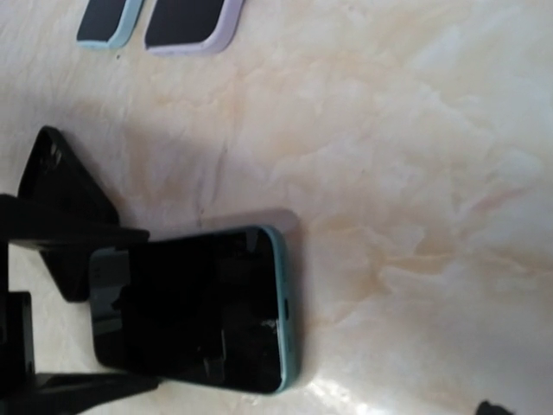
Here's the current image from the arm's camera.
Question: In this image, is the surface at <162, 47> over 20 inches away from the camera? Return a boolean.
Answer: false

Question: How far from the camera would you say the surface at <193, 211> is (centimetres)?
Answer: 22.7 centimetres

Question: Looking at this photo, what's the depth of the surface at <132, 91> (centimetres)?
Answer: 28.4 centimetres

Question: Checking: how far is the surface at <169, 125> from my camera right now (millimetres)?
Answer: 251 millimetres

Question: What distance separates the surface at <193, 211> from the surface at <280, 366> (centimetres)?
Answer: 9.6 centimetres

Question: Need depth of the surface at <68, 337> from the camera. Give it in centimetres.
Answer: 28.8 centimetres

